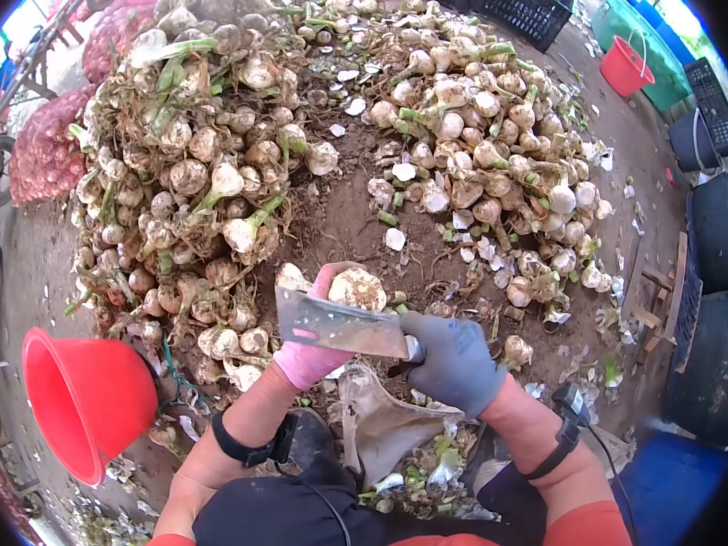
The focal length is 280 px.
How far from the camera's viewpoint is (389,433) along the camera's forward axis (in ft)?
1.468

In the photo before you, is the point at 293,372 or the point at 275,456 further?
the point at 275,456

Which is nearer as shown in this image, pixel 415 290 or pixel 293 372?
pixel 293 372

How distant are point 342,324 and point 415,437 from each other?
1.104ft

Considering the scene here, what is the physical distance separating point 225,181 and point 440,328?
32.9cm

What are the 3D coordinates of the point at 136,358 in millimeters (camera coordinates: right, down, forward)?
(-480, 186, 424)

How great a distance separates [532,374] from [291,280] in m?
0.524

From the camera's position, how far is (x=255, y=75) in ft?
1.102

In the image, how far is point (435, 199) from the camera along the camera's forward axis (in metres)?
0.469

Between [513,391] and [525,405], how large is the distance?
2.3 centimetres

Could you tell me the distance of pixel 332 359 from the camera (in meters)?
0.245

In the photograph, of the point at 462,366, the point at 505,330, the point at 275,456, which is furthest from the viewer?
the point at 505,330

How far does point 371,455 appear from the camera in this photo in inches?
16.72

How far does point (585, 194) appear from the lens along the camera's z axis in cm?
43.1

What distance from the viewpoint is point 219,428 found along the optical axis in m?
0.224

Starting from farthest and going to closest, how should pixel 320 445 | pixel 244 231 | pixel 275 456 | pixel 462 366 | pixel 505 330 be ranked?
pixel 505 330 > pixel 320 445 > pixel 244 231 > pixel 275 456 > pixel 462 366

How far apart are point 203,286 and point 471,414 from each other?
1.210 feet

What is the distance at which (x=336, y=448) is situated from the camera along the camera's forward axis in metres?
0.438

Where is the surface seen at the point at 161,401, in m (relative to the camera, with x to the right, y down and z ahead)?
(-0.448, 0.292, 0.453)

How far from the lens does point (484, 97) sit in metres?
0.386

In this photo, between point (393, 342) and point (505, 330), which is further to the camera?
point (505, 330)

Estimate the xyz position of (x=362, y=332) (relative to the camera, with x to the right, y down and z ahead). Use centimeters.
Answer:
(-0.1, 5.2, 24.2)

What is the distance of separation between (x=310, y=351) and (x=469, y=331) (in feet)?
0.499
